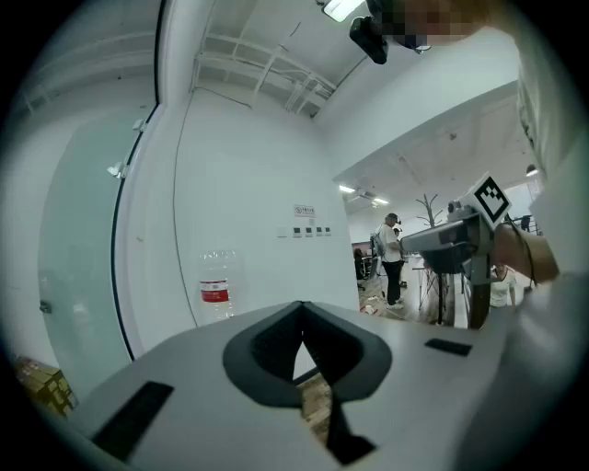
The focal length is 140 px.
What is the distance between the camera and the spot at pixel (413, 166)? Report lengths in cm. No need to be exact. It's roughly 340 centimeters from the lens.
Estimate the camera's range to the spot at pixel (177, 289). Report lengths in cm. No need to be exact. About 68 centimeters.
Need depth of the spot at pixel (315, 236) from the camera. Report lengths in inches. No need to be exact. It's 54 inches away.
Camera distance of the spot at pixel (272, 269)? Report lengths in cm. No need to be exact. 107 centimeters.
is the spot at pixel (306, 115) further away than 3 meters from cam Nope.
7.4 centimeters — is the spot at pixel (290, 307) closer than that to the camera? Nope.
